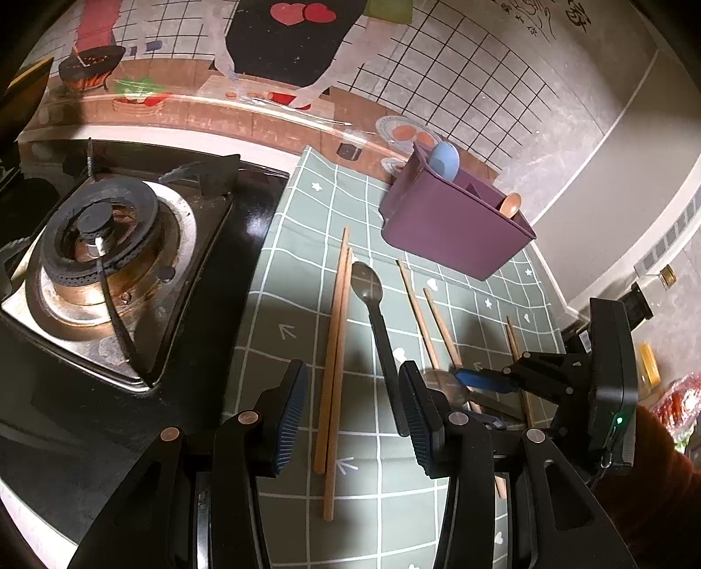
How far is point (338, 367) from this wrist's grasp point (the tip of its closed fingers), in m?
0.065

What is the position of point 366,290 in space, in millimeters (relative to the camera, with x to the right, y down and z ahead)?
(14, -5, 253)

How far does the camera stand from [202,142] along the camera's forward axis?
11.47 inches

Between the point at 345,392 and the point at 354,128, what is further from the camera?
the point at 354,128

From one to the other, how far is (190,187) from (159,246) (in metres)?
0.082

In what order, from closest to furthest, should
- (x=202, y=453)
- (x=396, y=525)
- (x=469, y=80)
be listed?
(x=202, y=453) < (x=396, y=525) < (x=469, y=80)

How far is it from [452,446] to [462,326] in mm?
235

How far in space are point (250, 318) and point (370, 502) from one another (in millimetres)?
155

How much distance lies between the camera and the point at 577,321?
1.196 ft

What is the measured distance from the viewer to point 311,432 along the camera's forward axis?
0.158 metres

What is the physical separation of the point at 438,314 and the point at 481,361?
0.241ft

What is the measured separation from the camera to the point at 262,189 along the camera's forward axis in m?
0.273

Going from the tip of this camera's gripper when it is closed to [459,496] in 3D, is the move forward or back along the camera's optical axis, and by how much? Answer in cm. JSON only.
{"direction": "back", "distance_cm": 8.3}

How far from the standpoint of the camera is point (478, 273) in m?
0.348

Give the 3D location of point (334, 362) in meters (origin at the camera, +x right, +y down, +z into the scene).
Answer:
(-0.012, 0.049, 0.194)

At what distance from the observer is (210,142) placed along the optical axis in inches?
11.68

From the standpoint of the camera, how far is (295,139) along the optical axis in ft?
1.109

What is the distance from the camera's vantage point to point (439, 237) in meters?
0.298

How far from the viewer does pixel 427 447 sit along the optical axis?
0.071m

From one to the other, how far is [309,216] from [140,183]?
17.7 centimetres

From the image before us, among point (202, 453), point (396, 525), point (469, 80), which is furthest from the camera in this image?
point (469, 80)

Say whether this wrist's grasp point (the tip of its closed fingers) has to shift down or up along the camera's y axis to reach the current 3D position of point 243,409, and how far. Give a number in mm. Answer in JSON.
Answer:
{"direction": "down", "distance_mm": 36}

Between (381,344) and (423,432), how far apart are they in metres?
0.148

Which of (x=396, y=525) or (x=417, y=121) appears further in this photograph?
(x=417, y=121)

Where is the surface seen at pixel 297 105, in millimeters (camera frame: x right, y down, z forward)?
(-77, -270, 307)

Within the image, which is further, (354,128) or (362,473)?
(354,128)

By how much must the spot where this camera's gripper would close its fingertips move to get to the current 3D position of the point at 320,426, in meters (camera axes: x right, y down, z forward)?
(-0.020, 0.050, 0.030)
